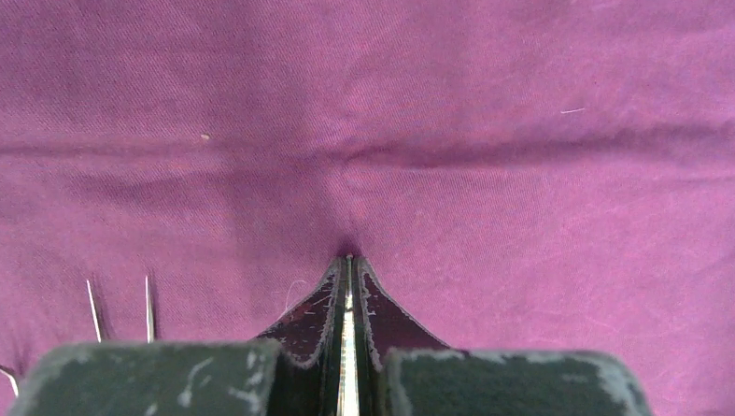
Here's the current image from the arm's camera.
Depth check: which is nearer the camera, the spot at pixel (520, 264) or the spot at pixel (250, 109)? the spot at pixel (250, 109)
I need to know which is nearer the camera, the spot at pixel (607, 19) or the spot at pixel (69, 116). the spot at pixel (69, 116)
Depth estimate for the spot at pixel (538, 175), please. 15.4 cm
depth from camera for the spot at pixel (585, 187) 16.2 cm
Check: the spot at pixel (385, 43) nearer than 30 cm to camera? yep
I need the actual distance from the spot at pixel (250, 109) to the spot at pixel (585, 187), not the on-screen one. 13.0 cm
